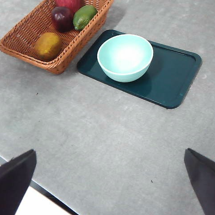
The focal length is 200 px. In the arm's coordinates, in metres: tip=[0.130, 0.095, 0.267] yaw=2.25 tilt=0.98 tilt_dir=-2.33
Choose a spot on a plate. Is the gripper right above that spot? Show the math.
Plate: pixel (178, 71)
Going straight down, the gripper lands at: (137, 211)
Gap right in the picture ≈ 0.112 m
Gap up in the picture ≈ 0.282 m
Picture right, in the arm's axes = (cos(yaw), sin(yaw)) = (cos(2.25), sin(2.25)) = (-0.628, 0.778)
Picture up, in the arm's axes = (-sin(yaw), cos(yaw)) = (-0.778, -0.628)
Move = gap right * picture right + gap up * picture up = 0.112 * (-0.628, 0.778) + 0.282 * (-0.778, -0.628) = (-0.290, -0.090) m
Target = tip + move = (0.130, 0.095) + (-0.290, -0.090) = (-0.160, 0.005) m
Length of the move = sqrt((-0.290)^2 + (-0.090)^2) = 0.304 m
Lined up (within 0.02 m)? 0.304 >= 0.02, so no
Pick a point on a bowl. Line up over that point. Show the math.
Bowl: pixel (126, 58)
Going straight down, the gripper lands at: (137, 211)
Gap right in the picture ≈ -0.003 m
Gap up in the picture ≈ 0.326 m
Picture right, in the arm's axes = (cos(yaw), sin(yaw)) = (cos(2.25), sin(2.25)) = (-0.628, 0.778)
Picture up, in the arm's axes = (-sin(yaw), cos(yaw)) = (-0.778, -0.628)
Move = gap right * picture right + gap up * picture up = -0.003 * (-0.628, 0.778) + 0.326 * (-0.778, -0.628) = (-0.252, -0.207) m
Target = tip + move = (0.130, 0.095) + (-0.252, -0.207) = (-0.122, -0.112) m
Length of the move = sqrt((-0.252)^2 + (-0.207)^2) = 0.326 m
Already lined up (within 0.02 m)? 0.326 >= 0.02, so no
